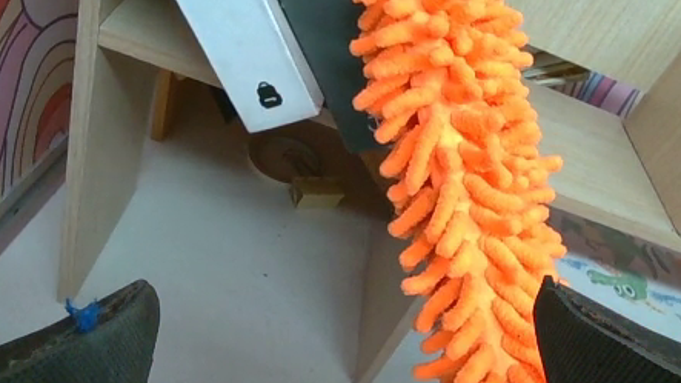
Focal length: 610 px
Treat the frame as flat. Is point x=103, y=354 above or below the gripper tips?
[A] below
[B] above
A

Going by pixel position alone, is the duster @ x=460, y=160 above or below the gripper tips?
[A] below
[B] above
B

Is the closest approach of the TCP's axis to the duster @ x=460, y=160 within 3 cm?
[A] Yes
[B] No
B

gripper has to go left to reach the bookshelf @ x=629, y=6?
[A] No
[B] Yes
A

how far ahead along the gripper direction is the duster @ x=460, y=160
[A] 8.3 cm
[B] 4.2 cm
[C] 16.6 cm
A

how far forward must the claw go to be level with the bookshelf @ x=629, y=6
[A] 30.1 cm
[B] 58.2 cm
A

